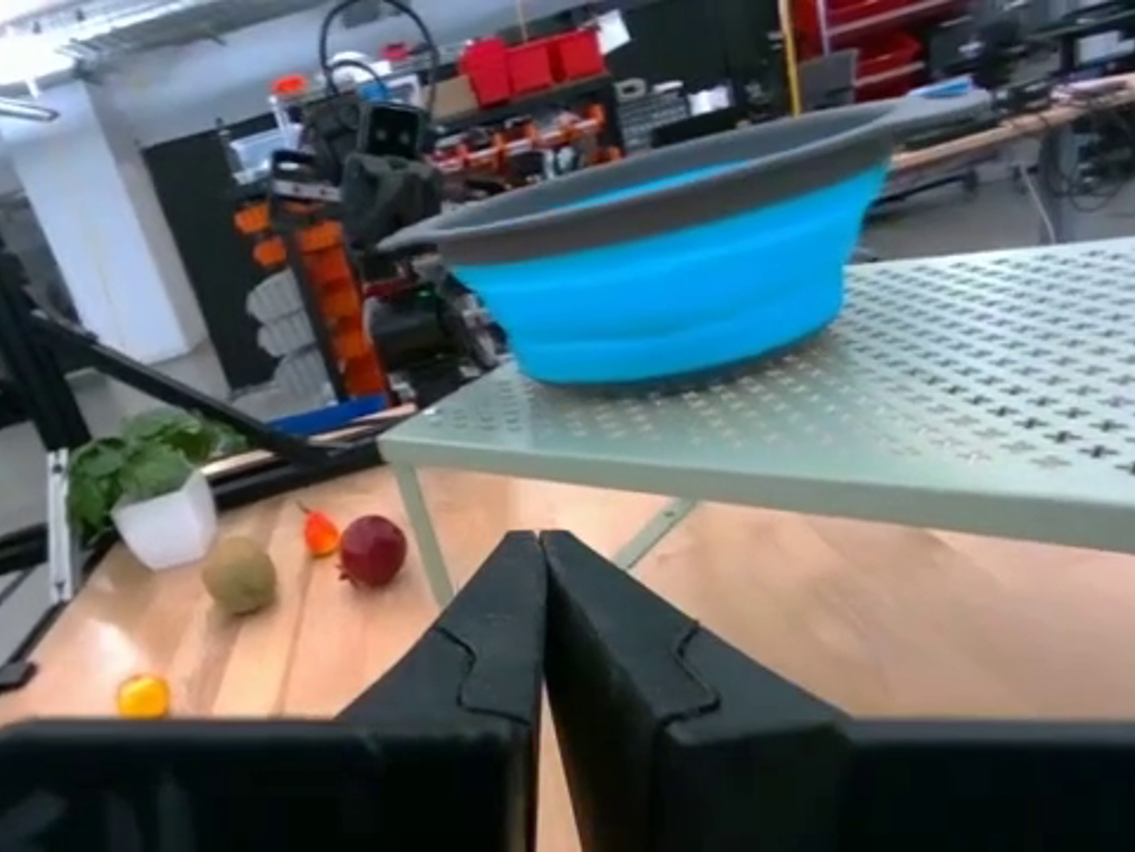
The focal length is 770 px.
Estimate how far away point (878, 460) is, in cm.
21.1
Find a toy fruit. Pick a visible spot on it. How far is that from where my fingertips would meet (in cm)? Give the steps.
Where the fingertips would meet: at (534, 561), depth ≈ 10.9 cm
Toy fruit: at (374, 547), depth ≈ 52.6 cm
Ahead = object depth - fingertip depth = 52.6 - 10.9 = 41.7 cm
Right of the fingertips ≈ -6.9 cm
Down from the fingertips ≈ 6.2 cm
Distance = √(ahead² + right² + down²) = √(41.7² + (-6.9)² + 6.2²) = 42.7 cm
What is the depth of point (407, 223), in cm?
54.5
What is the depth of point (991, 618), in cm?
35.1
